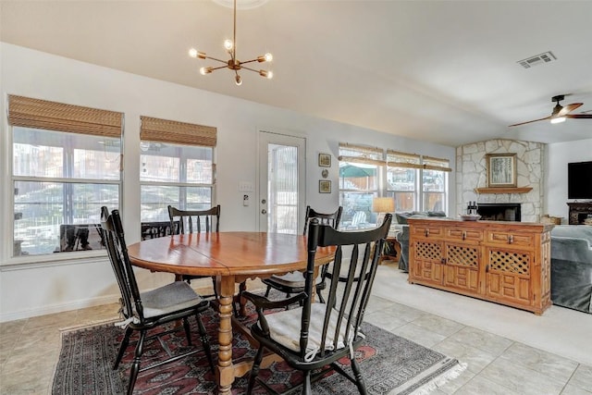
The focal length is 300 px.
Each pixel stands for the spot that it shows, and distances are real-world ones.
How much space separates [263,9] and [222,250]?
2078 mm

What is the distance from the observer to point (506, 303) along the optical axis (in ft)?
9.77

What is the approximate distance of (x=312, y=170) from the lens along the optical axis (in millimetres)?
4734

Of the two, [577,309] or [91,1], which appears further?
[577,309]

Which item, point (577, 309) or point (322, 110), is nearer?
point (577, 309)

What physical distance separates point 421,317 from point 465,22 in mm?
2697

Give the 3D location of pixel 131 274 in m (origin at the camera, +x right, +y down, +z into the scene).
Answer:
(-0.84, 0.39, 1.53)

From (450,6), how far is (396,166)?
3.66m

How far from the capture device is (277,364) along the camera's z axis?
190cm

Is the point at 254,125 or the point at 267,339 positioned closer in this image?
the point at 267,339

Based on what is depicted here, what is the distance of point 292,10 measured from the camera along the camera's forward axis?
8.57ft

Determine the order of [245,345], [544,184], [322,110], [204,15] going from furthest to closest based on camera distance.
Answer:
[544,184]
[322,110]
[204,15]
[245,345]

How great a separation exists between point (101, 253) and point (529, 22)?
4.62 m

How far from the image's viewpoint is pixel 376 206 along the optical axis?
5.12m

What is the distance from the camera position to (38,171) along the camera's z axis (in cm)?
282

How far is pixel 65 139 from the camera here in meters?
2.94

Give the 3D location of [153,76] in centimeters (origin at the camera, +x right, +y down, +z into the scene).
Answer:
(-156, -132, 328)

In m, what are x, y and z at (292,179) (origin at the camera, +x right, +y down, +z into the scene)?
(-0.05, -0.27, 4.54)

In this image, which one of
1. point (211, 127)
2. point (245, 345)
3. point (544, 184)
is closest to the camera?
point (245, 345)

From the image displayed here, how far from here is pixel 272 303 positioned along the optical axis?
1289 millimetres

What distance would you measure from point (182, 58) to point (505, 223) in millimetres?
3650

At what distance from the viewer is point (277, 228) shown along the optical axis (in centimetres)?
439

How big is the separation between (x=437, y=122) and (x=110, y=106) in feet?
17.3
